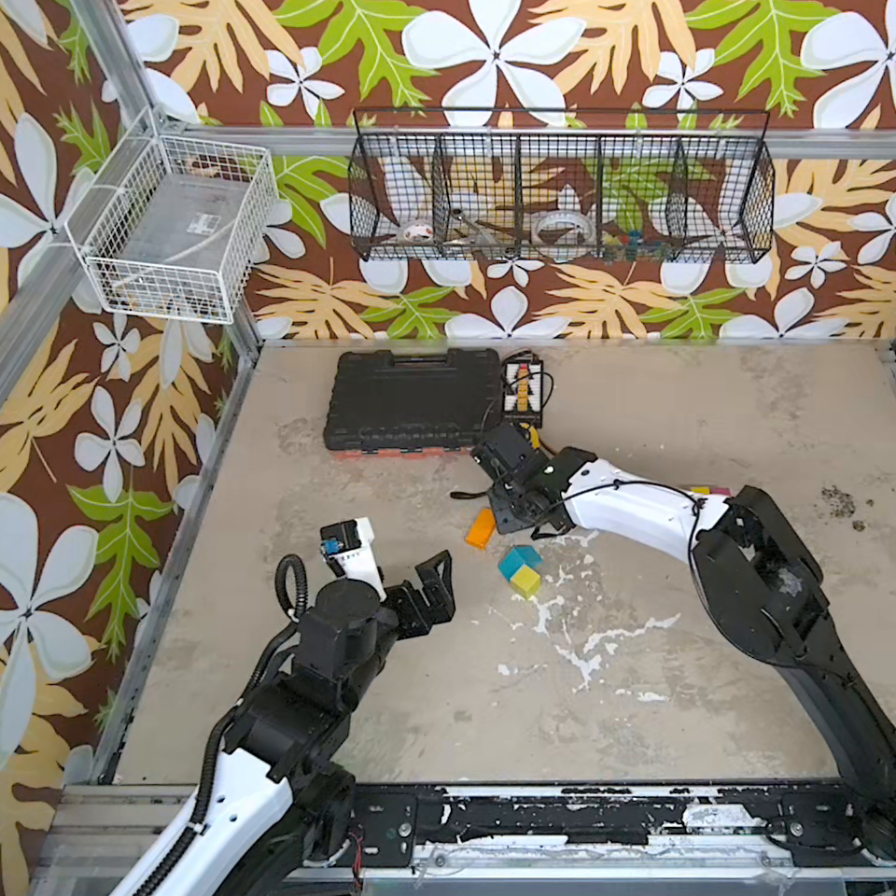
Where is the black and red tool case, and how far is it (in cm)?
(380, 401), 109.7 cm
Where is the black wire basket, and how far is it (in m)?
(440, 186), 0.980 m
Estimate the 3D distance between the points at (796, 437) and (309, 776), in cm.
85.0
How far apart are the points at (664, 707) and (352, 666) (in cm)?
42.0
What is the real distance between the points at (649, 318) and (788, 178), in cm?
32.8
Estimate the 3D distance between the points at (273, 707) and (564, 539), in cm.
48.2
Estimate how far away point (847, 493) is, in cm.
103.9
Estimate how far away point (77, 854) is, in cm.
74.9
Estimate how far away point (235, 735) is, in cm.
56.5
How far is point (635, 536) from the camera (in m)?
0.68
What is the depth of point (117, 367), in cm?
88.1
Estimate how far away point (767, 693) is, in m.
0.86
